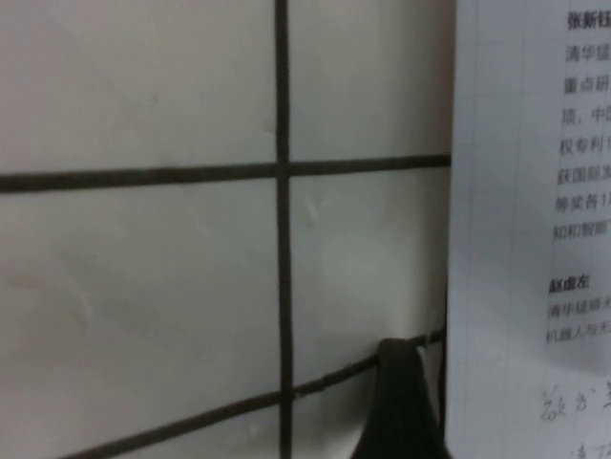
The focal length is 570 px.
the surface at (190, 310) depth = 4.0 in.
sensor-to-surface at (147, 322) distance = 3.9 in.
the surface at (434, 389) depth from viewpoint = 5.2 in.
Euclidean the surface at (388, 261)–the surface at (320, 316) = 0.7 in.
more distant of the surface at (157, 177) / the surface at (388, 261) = The surface at (388, 261).
